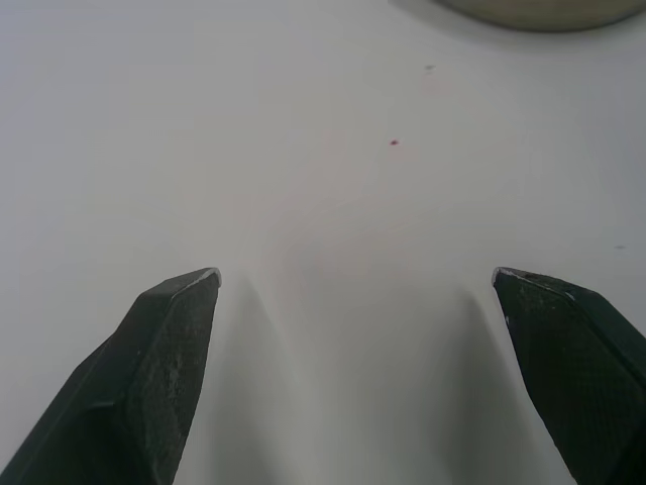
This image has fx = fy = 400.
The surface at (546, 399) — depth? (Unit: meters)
0.078 meters
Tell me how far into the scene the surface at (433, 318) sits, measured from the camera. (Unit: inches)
4.3 inches
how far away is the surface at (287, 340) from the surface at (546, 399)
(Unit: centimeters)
6.2 centimeters
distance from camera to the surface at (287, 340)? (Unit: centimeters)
10.9 centimeters
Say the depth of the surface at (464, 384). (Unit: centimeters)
10.0 centimeters
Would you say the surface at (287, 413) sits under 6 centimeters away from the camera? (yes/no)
no
